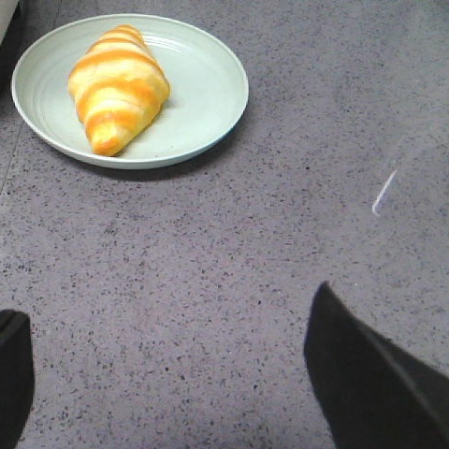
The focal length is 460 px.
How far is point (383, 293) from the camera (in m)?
0.30
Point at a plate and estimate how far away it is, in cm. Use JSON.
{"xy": [207, 77], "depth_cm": 42.3}
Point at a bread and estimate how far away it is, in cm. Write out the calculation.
Position in the image: (119, 88)
Edge pixels: (91, 47), (140, 132)
Apparent size = sqrt((140 - 91)^2 + (132 - 47)^2) = 98 px
Real size: about 8.3 cm
Distance = focal length * real size / apparent size = 460 * 8.3 / 98 = 39.0 cm
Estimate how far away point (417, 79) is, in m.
0.45
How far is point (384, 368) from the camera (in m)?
0.08
